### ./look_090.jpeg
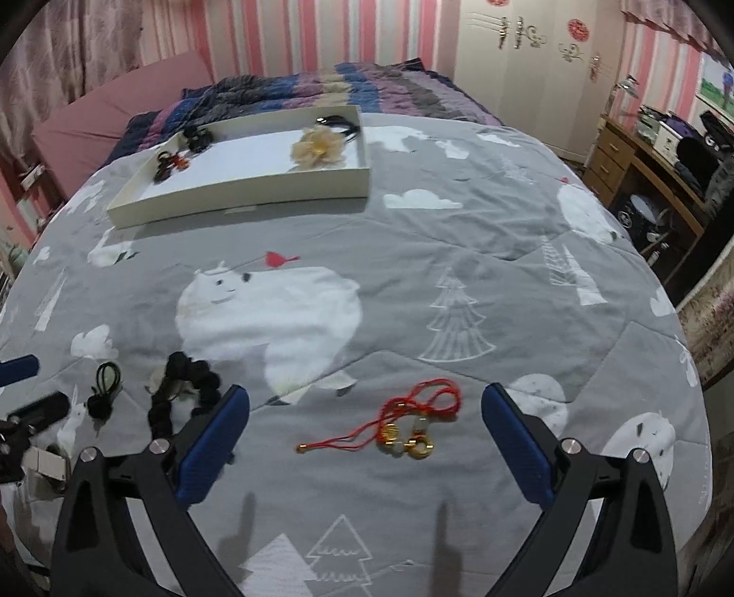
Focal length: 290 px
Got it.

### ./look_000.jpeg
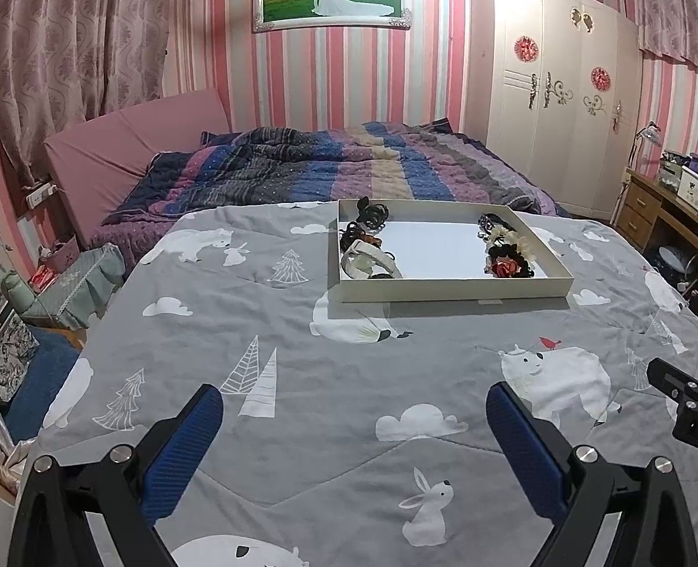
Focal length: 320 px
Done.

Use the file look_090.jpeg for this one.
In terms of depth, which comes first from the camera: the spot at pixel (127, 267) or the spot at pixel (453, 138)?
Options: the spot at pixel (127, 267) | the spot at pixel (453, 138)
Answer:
the spot at pixel (127, 267)
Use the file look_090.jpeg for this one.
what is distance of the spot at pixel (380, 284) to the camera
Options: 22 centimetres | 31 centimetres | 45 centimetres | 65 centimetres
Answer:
22 centimetres
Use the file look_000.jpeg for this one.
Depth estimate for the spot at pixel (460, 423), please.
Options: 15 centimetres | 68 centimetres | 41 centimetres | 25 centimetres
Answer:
25 centimetres
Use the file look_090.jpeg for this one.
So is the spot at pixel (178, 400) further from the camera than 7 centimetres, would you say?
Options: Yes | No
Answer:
Yes
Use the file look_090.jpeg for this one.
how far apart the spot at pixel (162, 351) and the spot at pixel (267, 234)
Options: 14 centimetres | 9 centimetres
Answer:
14 centimetres
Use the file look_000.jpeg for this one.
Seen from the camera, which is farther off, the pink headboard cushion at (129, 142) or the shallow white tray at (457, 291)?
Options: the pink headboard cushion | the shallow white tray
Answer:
the pink headboard cushion
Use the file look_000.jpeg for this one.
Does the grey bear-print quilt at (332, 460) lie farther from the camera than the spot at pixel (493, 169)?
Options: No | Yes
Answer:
No
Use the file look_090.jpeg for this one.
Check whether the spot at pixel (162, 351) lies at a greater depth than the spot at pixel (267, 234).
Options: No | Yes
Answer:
No
